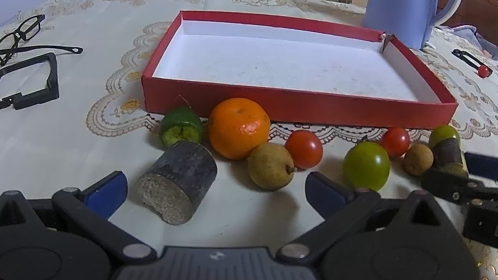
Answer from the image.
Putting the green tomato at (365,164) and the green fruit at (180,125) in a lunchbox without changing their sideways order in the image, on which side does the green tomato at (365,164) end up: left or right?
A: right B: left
A: right
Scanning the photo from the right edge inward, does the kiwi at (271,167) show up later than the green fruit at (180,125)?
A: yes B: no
B: no
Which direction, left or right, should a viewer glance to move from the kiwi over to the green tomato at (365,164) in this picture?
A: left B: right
B: right
